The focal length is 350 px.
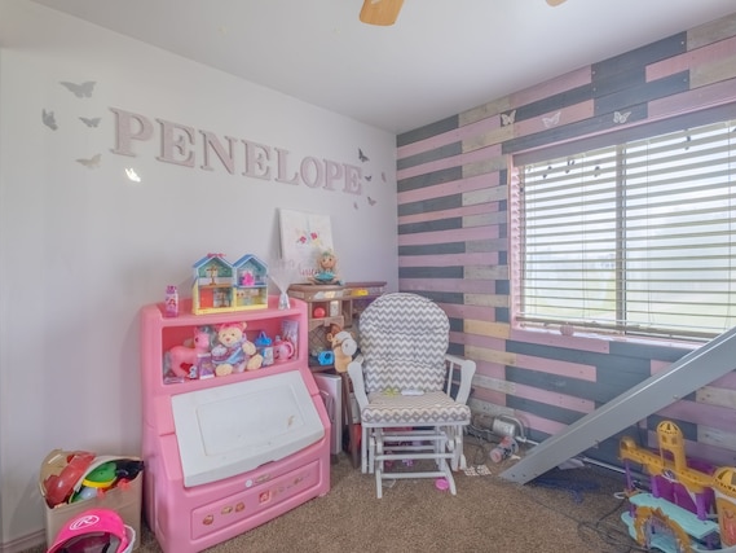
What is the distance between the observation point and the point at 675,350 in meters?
1.84

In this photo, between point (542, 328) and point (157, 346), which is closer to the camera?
point (157, 346)

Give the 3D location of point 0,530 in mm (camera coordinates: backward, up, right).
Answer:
(-1601, -1115, -1611)

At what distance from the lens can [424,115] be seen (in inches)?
113

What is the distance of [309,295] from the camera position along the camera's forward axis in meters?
2.39

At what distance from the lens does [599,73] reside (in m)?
2.09

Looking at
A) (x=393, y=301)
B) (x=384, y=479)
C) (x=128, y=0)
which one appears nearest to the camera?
(x=128, y=0)

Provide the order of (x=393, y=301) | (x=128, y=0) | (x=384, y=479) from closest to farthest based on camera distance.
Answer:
(x=128, y=0)
(x=384, y=479)
(x=393, y=301)

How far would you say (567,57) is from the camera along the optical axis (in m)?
2.06

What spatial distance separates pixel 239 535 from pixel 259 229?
5.65 feet

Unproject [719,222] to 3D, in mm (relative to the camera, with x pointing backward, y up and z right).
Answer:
(-1752, 285, 1848)

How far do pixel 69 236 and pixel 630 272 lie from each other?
3088 mm

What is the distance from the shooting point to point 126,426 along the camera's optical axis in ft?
6.31

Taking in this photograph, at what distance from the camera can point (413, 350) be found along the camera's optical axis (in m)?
2.52

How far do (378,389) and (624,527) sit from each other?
4.89 ft

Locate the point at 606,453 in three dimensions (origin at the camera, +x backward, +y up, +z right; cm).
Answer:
(-211, -111, 149)

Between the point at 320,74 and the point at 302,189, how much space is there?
77 centimetres

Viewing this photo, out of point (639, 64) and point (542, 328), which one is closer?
point (639, 64)

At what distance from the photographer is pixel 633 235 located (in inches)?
80.1

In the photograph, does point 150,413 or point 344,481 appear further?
point 344,481

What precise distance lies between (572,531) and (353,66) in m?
2.81

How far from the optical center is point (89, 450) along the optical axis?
182 centimetres

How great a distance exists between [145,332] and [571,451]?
2283 mm
